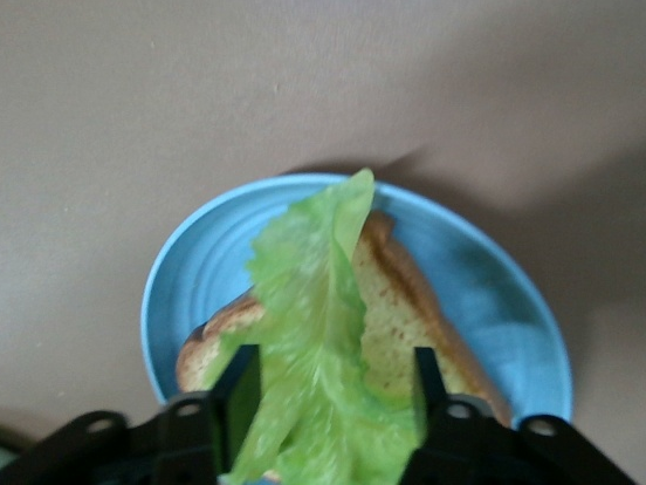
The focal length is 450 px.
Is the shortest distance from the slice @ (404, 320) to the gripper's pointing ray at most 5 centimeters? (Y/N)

Y

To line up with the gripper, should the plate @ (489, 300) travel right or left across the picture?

left

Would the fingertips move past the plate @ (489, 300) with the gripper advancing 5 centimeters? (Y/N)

Y

